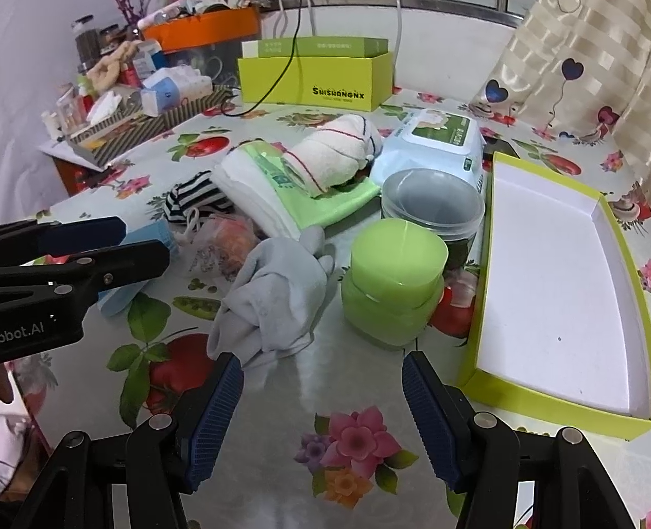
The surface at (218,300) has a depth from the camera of 21.6 cm.
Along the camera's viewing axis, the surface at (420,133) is 26.2 cm out.
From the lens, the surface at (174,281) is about 23.0 cm away.
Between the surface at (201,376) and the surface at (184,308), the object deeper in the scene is the surface at (184,308).
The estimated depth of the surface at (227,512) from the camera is 11.8 cm.
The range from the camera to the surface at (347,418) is 15.6 cm.
